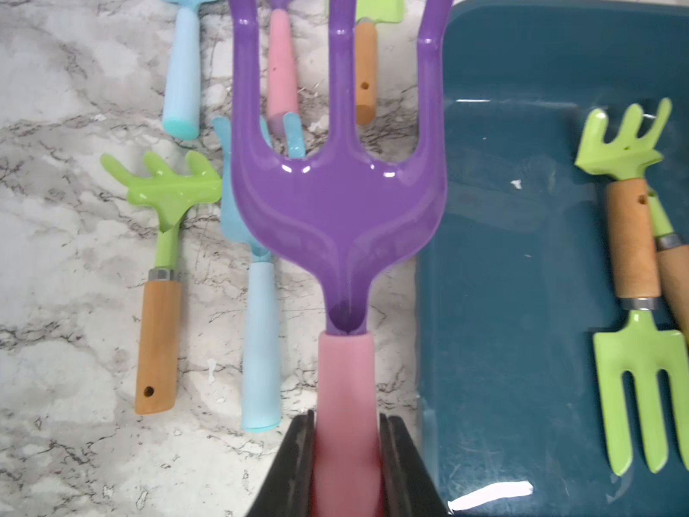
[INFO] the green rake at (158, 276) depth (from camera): 199 mm
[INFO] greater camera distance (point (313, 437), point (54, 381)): point (54, 381)
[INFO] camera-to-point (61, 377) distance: 200 mm
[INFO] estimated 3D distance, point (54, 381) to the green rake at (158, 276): 101 mm
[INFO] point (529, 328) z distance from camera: 213 mm
